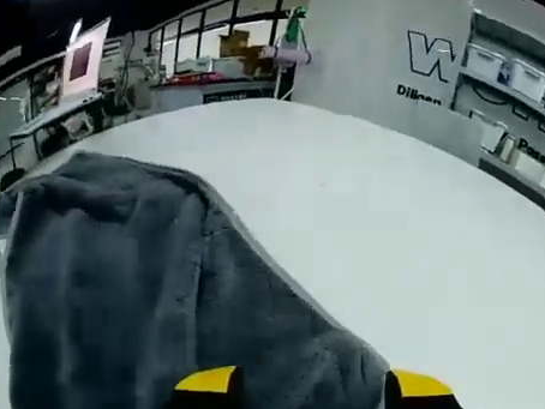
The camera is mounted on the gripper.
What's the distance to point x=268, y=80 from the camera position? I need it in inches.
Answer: 100.4 in
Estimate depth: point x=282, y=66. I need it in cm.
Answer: 230.4 cm
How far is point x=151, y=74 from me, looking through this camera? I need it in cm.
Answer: 380.8 cm
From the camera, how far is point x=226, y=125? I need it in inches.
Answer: 25.3 in
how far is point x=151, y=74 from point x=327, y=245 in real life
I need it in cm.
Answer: 491.4 cm
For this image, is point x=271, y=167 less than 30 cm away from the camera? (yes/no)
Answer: no
